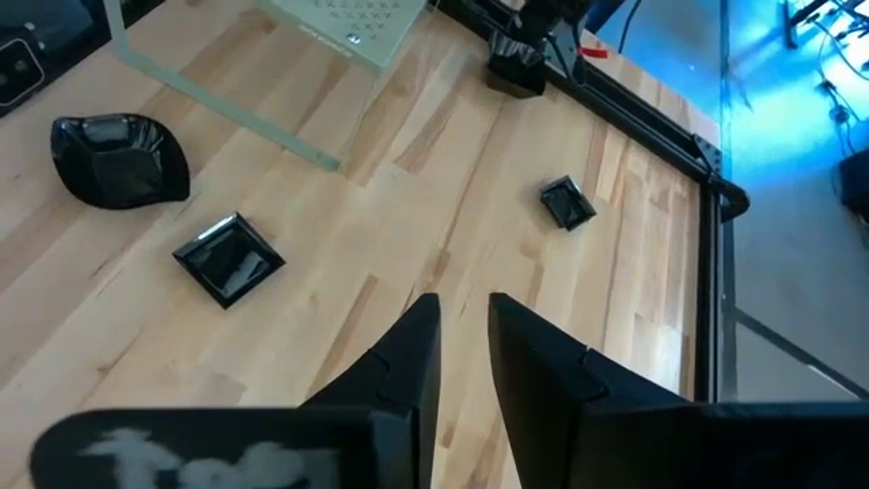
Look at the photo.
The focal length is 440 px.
If the gripper moves 330 mm in the direction it points, is it still short of the square black mini plate @ <227, 257>, or not? Answer: No
If the gripper moves 450 mm in the direction it points, is it still short of the black dish @ <116, 151>, or not? Answer: No
Horizontal and vertical move so the jaws point at the black dish @ <116, 151> (millimeters)? Positive means right and down. Answer: -262, -1
In image terms, is the square black mini plate @ <227, 257> left of the end effector? Answer: Yes
